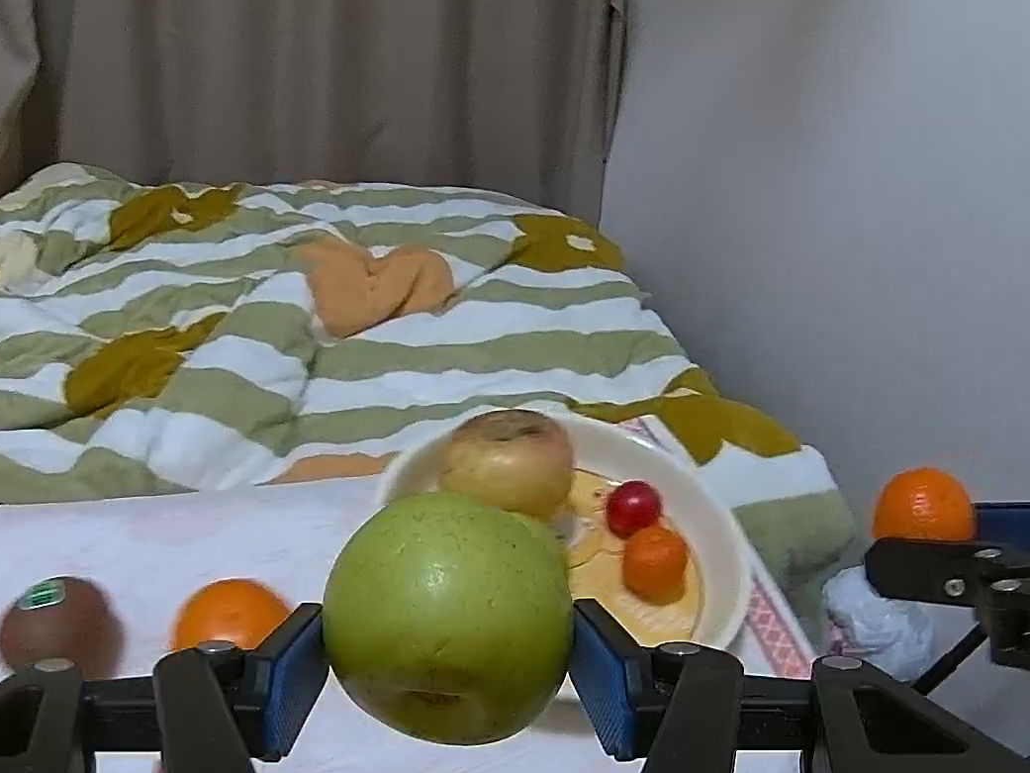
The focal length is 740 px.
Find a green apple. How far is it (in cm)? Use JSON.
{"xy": [449, 608], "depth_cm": 12.4}
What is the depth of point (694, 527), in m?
0.412
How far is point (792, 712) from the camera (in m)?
0.095
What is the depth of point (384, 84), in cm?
132.7
